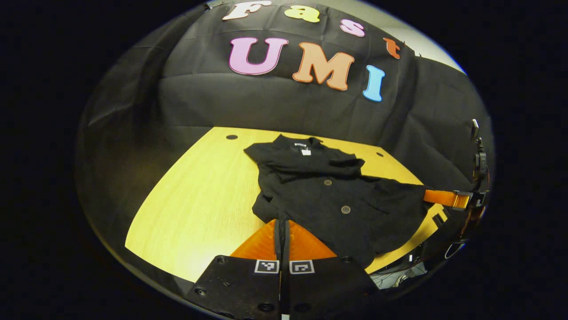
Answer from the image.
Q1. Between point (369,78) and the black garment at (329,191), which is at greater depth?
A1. Point (369,78) is more distant.

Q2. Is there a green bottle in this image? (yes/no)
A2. No

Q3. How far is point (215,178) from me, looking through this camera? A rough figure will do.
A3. 0.32 m, roughly.

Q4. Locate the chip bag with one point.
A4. This image doesn't seem to have a chip bag in it.

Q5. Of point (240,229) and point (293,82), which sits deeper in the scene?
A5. The more distant is point (293,82).

